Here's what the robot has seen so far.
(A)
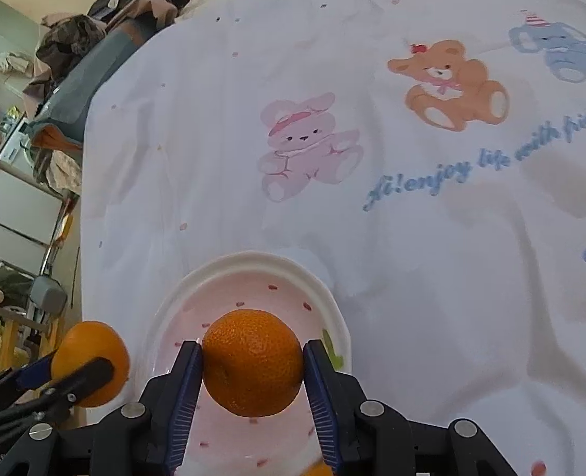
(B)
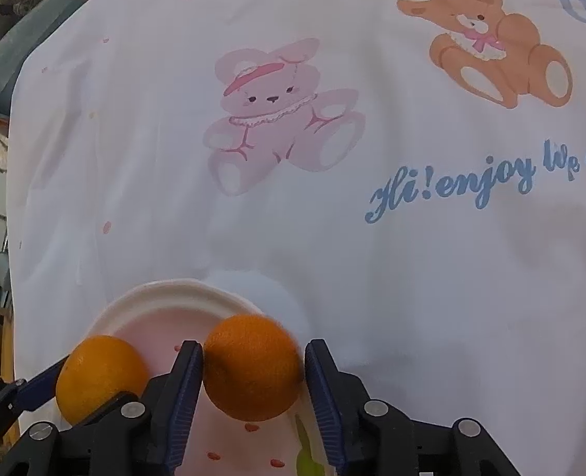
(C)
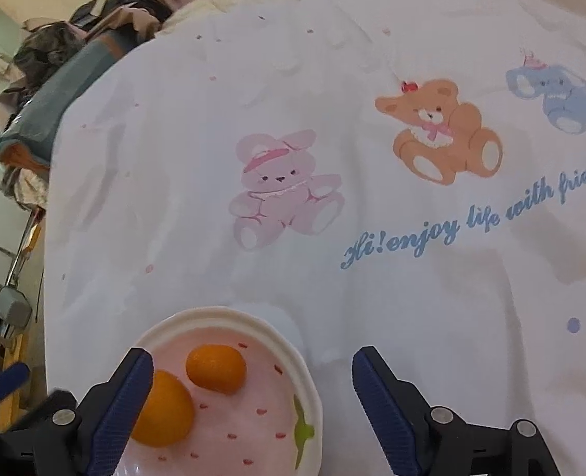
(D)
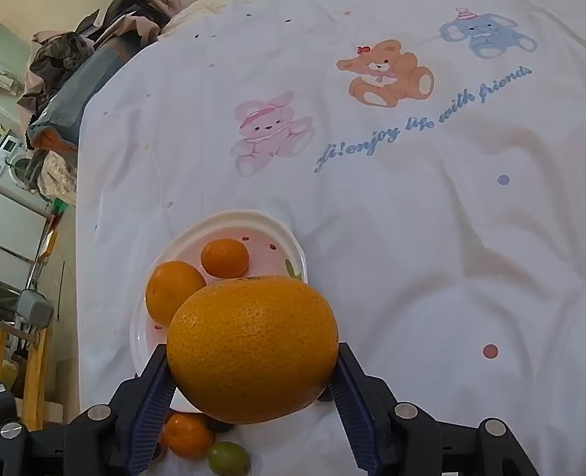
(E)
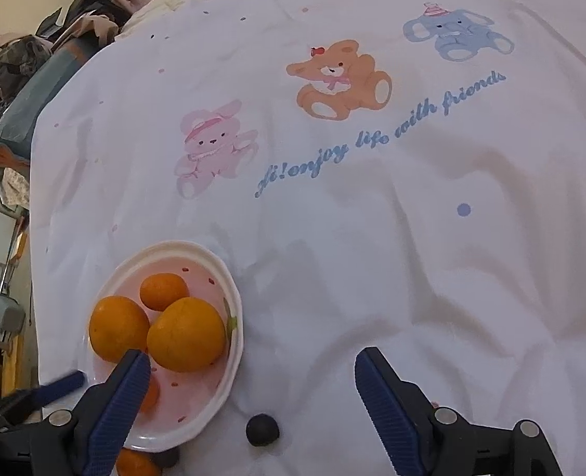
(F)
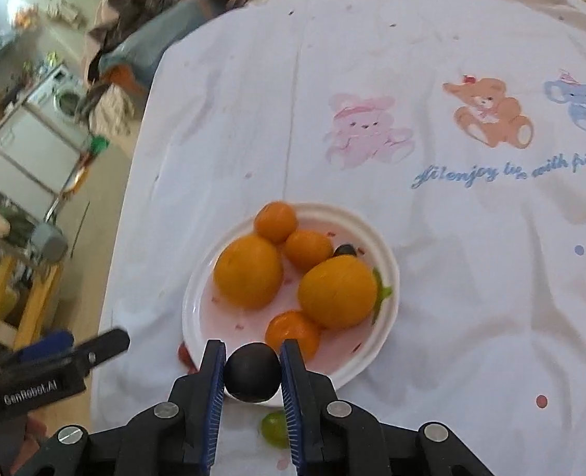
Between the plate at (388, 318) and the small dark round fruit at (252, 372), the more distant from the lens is the plate.
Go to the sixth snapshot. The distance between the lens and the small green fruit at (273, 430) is 20.7 centimetres.
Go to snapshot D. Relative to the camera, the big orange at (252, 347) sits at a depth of 9.0 centimetres.
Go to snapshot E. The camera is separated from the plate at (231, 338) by 23.0 centimetres.
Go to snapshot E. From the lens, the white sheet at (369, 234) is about 23.0 centimetres away.
